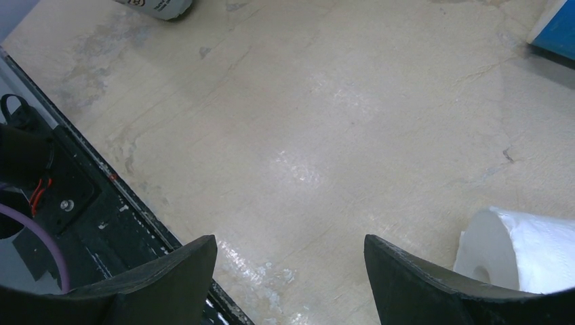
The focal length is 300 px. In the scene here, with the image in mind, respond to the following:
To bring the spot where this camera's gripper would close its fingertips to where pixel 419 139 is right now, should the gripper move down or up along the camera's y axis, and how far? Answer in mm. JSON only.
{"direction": "up", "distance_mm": 61}

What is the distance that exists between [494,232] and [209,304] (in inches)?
9.47

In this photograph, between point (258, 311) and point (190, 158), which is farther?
point (190, 158)

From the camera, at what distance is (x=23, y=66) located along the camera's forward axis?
0.441 meters

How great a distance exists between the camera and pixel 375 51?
12.11 inches

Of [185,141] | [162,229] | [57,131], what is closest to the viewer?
[162,229]

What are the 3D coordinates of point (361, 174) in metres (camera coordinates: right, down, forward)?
(0.065, 0.008, 0.277)

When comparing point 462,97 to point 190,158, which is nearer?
point 462,97

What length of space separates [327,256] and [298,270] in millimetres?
30

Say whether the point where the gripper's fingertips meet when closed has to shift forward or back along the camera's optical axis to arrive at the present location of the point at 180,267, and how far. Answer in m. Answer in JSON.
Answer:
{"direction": "back", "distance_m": 0.048}

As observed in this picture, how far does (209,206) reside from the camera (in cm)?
30.6

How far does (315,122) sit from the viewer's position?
0.992ft

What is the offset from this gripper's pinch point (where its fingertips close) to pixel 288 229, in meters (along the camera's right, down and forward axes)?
(-0.002, 0.024, 0.133)

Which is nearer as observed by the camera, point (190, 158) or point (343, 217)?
point (343, 217)

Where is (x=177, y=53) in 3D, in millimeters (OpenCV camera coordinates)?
(-147, -145, 373)

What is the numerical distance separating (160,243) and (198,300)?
215 millimetres

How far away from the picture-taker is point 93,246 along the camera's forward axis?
1.048 ft

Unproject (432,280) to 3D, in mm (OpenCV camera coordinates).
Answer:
(39, 32, 81)

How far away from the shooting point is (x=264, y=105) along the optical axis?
1.058ft

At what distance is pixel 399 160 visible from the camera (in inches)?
10.72

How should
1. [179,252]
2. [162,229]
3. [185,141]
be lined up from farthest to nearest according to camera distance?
[185,141], [162,229], [179,252]

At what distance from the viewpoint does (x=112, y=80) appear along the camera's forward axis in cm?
38.9

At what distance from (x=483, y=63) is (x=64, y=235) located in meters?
0.478

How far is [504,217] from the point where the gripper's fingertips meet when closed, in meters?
0.122

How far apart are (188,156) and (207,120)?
45mm

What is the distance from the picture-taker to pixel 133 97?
372 mm

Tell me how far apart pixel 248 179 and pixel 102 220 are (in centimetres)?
17.7
